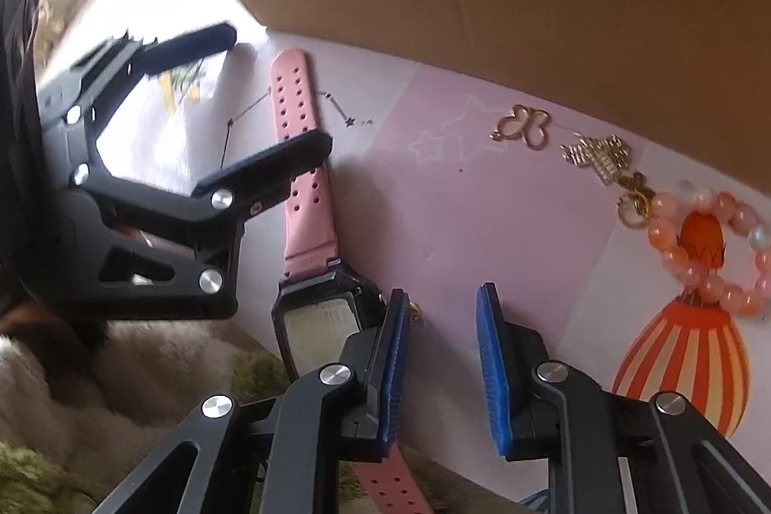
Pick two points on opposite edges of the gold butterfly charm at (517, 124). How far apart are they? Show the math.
True size ≈ 2.0 cm
Edges: (498, 120), (547, 132)
Size in the image = √((547 - 498)² + (132 - 120)²) = 50 px
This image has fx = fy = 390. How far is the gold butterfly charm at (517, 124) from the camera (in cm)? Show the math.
Distance = focal length · true size / size in the image = 390 · 2.0 / 50 = 15.6 cm
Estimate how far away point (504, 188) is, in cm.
14.7
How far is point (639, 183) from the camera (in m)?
0.137
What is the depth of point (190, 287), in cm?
9.8
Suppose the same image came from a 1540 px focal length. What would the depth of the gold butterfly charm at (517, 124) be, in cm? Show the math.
Distance = focal length · true size / size in the image = 1540 · 2.0 / 50 = 61.6 cm
